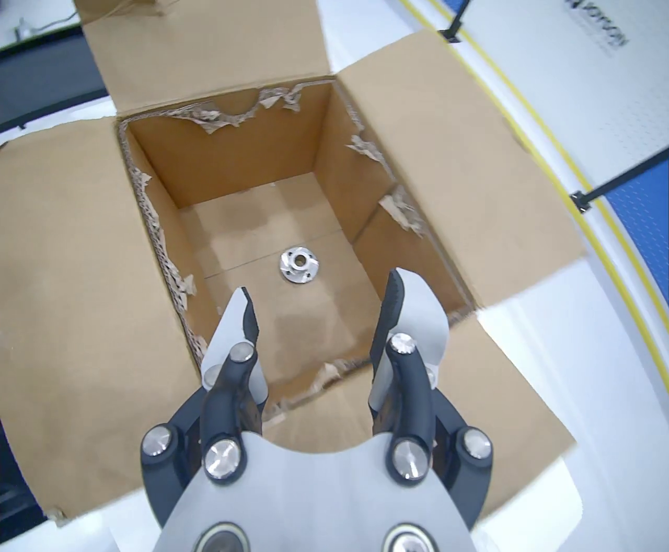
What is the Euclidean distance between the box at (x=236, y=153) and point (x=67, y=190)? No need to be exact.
My estimate is 18 cm.
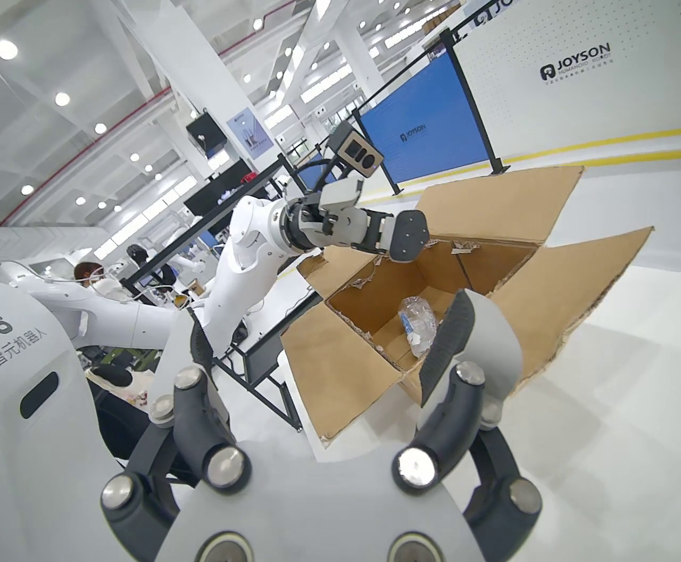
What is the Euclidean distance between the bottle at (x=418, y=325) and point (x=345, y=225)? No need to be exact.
My estimate is 31 cm.
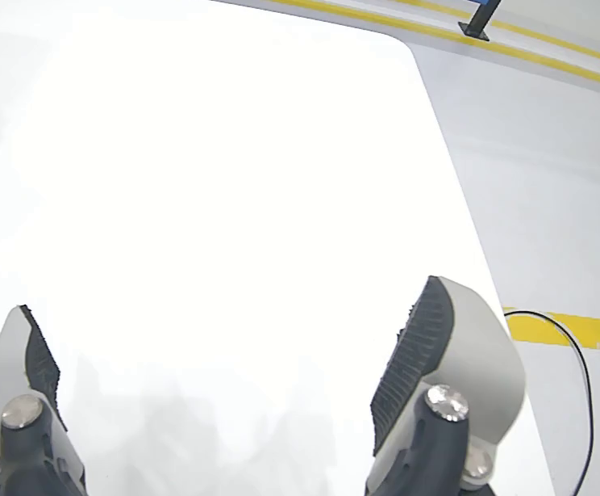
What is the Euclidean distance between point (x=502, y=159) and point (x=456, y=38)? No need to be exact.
My estimate is 87 cm.
